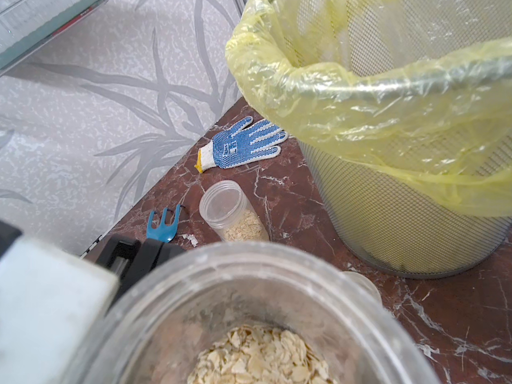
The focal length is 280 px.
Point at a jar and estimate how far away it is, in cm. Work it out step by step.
Pixel: (231, 226)
Endpoints: (213, 229), (251, 206)
Apparent size = √((251 − 213)² + (229 − 206)²) = 44 px
True size ≈ 6.0 cm
Depth = focal length × true size ÷ apparent size = 280 × 6.0 ÷ 44 = 38.2 cm
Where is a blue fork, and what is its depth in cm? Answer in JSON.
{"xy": [166, 231], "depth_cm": 54.1}
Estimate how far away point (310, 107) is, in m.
0.162
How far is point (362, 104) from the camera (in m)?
0.140
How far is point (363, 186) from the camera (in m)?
0.234
